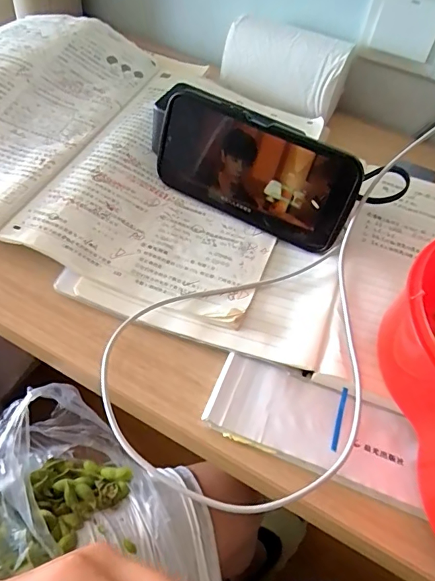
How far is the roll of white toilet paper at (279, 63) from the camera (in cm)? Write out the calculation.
Endpoints: (223, 49), (344, 84)
True span ≈ 13.8 cm
Span in pixels = √((344 - 223)² + (84 - 49)²) = 126 px
Focal length ≈ 440 px
Depth = focal length × true span / span in pixels = 440 × 13.8 / 126 = 48.2 cm
